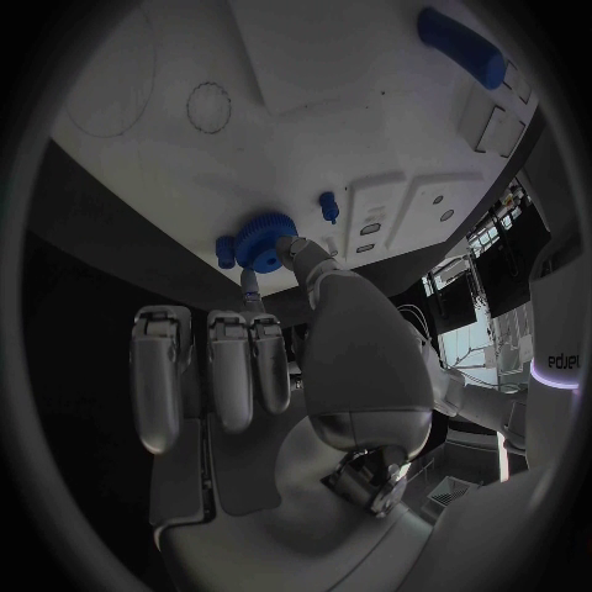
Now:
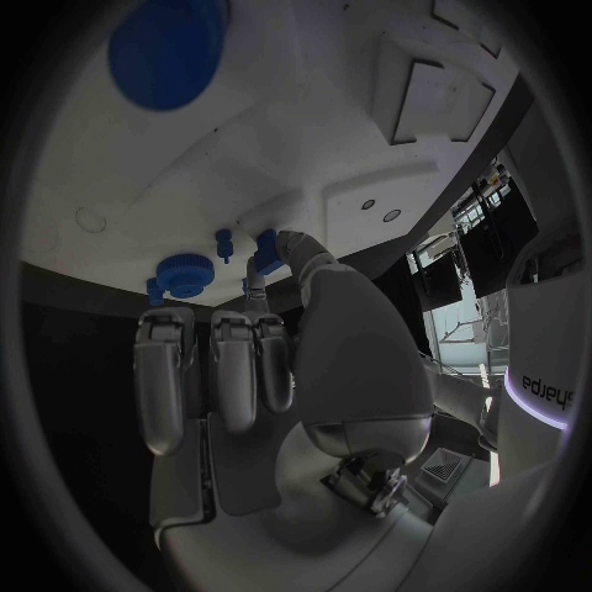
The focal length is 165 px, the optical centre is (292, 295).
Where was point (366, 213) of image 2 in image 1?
[434, 208]
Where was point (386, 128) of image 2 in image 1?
[472, 140]
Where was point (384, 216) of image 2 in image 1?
[442, 215]
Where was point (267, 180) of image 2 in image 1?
[389, 154]
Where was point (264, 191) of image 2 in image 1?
[382, 164]
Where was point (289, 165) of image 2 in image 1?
[407, 148]
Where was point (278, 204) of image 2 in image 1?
[388, 179]
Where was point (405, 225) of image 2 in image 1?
[450, 228]
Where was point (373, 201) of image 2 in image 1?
[441, 197]
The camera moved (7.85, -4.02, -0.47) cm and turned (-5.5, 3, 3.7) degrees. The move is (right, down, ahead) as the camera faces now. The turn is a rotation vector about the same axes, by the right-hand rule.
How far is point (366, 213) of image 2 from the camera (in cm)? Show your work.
Same point in image 1: (434, 208)
Lens distortion: too large to triangulate
Depth by eye: about 14.7 cm
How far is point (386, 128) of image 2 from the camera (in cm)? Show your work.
Same point in image 1: (472, 140)
Lens distortion: too large to triangulate
Depth by eye: about 5.8 cm
